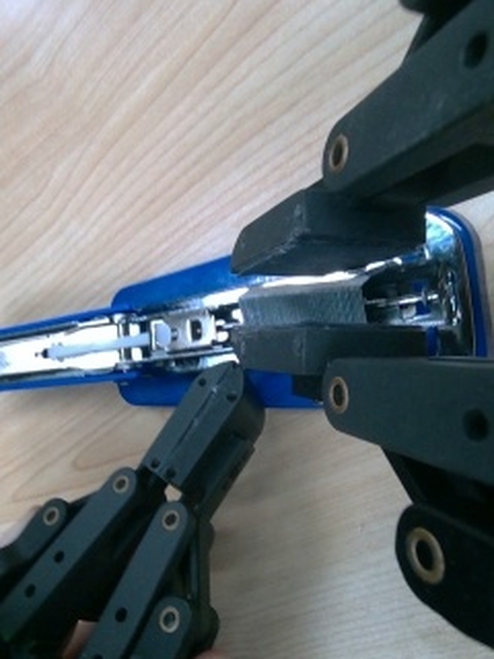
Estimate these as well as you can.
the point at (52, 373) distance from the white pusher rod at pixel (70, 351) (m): 0.015
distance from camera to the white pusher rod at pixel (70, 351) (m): 0.162
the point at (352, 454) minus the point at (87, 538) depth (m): 0.029
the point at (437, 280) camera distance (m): 0.118
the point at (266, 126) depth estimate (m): 0.163
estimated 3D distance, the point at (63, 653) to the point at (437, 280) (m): 0.140
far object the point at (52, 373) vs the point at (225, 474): point at (52, 373)
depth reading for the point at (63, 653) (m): 0.117
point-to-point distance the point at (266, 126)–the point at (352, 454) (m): 0.119
